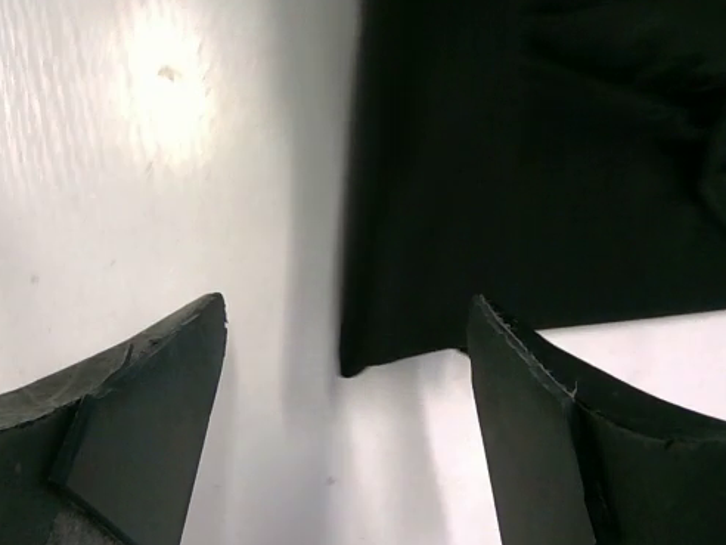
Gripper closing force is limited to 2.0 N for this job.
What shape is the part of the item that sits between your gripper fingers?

A roughly right-angled corner

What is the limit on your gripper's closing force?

My closing force is limited to 2.0 N.

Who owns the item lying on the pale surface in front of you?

I can't tell who owns it from this photo.

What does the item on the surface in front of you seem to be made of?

Fabric, by the look of it

From the spot seen at (545,151), how far is the surface at (186,70) in millimetres? Roughly is fine. Just the number.

145

